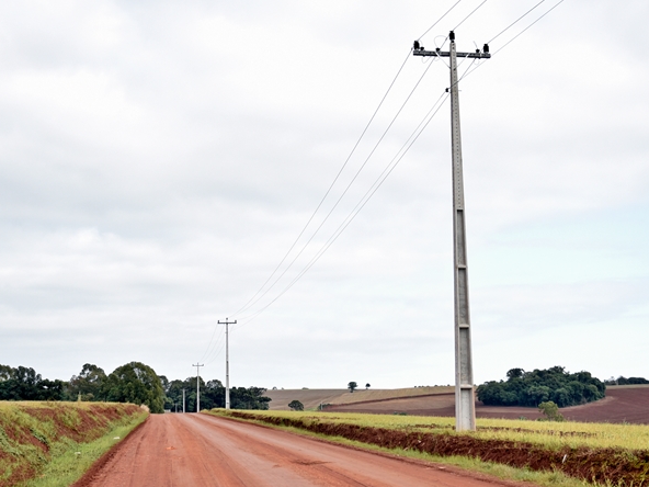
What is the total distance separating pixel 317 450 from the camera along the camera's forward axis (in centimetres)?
2600

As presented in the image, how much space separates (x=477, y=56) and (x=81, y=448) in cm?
2312

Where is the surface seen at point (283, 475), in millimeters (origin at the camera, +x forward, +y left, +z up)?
(17083, 977, -5524)

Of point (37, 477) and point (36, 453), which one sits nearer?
point (37, 477)

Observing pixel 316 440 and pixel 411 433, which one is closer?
pixel 411 433

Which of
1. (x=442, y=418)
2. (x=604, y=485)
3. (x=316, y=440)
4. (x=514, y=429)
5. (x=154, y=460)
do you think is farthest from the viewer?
(x=442, y=418)

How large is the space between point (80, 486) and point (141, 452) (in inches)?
421

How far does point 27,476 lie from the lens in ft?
60.5

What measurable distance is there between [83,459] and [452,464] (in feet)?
40.7

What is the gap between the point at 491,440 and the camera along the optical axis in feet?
69.0

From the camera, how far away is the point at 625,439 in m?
18.1

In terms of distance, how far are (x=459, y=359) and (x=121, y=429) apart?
32.9m

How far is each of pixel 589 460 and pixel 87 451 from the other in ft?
65.2

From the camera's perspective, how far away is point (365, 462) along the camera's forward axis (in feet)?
67.8

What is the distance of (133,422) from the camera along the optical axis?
210ft

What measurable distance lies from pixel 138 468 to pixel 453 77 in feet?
61.4

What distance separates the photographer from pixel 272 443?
2992 cm

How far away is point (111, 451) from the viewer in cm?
2807

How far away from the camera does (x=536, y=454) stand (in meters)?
17.7

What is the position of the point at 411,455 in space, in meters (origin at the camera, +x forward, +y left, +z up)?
(23.20, -2.82, -6.87)

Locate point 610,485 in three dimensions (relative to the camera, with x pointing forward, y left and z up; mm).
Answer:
(13370, -5338, -4523)

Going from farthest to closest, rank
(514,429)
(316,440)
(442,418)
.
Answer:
(442,418)
(316,440)
(514,429)

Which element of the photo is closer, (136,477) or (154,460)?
(136,477)
